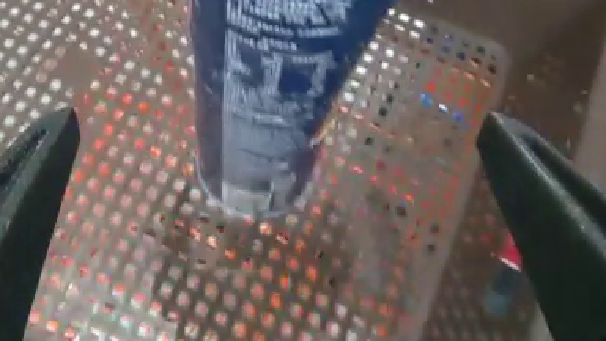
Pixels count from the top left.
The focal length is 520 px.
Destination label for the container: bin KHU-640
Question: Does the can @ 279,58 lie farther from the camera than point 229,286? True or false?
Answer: false

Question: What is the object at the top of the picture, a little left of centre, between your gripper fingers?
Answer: It is a blurry cylindrical container, possibly a can or bottle, with pale printing on it.

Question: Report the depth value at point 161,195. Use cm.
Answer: 27.2 cm

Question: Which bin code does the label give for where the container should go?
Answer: Bin KHU-640

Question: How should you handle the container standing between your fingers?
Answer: Center your fingers around it, close gently until the grip is firm without crushing it, and lift it straight up.

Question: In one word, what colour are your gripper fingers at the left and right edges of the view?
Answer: Black

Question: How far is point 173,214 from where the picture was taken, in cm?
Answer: 27.1 cm

